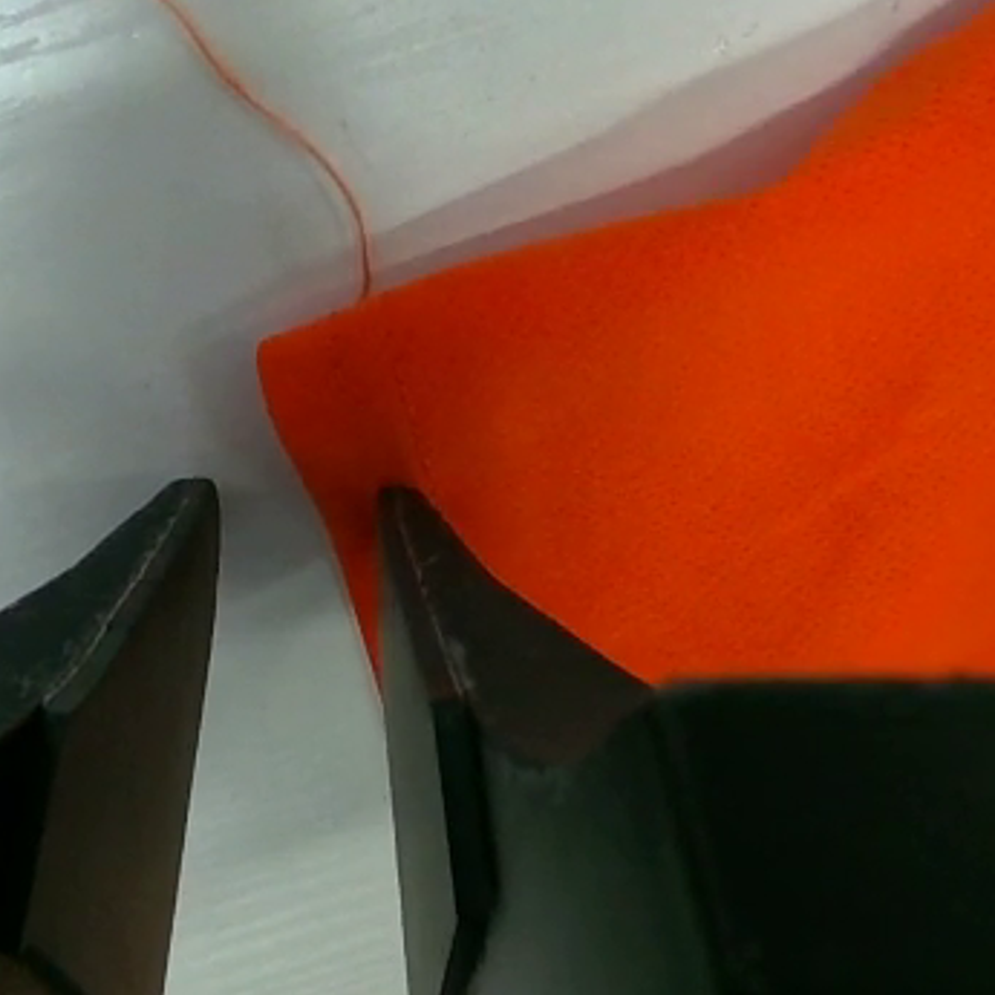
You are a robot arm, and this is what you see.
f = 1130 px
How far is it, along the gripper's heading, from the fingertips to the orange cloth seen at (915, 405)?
1.1 cm.
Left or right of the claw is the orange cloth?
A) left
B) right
B) right
